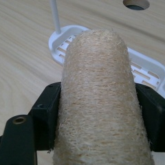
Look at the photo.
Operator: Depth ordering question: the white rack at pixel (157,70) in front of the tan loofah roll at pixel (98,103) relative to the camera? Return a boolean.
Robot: False
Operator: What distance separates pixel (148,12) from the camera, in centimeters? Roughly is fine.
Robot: Approximately 26 cm.
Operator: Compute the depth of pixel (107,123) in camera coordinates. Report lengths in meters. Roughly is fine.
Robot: Approximately 0.06 m.
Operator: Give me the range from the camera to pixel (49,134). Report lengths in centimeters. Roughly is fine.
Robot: Approximately 7 cm.
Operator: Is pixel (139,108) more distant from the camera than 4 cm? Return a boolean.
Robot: True
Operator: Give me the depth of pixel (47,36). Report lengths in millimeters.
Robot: Approximately 232 mm.
